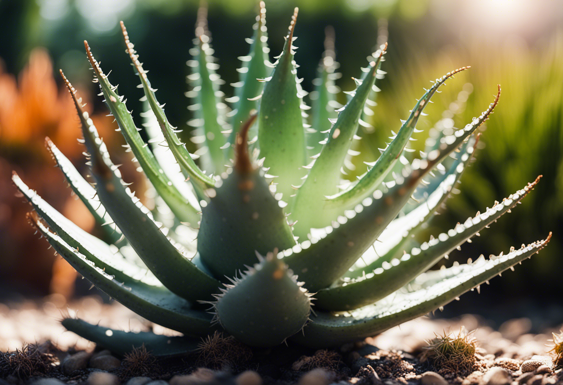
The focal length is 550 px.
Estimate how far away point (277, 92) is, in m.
0.456
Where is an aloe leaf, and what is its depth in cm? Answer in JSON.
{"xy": [408, 303], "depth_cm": 41.5}
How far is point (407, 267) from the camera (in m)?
0.398
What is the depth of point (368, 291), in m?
0.411
